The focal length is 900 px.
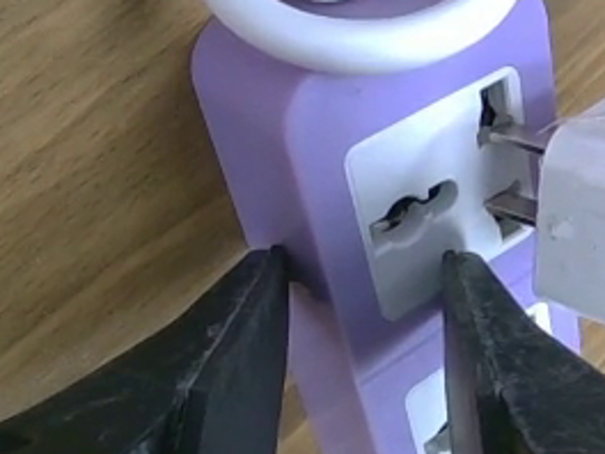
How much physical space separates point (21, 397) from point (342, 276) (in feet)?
0.192

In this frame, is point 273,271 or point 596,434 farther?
point 273,271

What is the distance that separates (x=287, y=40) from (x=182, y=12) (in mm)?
29

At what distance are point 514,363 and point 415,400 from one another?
0.065 meters

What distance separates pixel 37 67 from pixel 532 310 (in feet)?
0.308

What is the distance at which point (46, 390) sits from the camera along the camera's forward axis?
156 millimetres

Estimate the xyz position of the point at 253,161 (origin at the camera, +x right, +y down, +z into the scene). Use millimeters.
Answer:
(-7, -10, 137)

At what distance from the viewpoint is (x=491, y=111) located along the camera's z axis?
139mm

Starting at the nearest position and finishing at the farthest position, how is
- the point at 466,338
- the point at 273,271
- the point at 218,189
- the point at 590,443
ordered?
the point at 590,443
the point at 466,338
the point at 273,271
the point at 218,189

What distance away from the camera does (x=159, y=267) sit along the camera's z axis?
6.18 inches

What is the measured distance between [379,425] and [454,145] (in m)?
0.050

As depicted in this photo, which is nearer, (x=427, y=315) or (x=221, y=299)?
(x=221, y=299)

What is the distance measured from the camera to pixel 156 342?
0.105 metres

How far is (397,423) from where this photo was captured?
15.6 cm

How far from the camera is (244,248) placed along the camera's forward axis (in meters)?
0.164

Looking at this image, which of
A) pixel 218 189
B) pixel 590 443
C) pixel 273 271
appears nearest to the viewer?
pixel 590 443

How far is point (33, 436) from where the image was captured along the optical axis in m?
0.078

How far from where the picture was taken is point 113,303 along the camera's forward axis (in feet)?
0.511

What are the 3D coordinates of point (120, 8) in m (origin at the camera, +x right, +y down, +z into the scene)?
(-0.027, -0.033, 0.135)

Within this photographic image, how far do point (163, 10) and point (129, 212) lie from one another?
33 millimetres

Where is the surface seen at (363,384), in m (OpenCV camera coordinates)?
(0.010, 0.025, 0.148)

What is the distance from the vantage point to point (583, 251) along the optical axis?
123 mm

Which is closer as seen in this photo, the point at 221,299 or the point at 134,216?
the point at 221,299
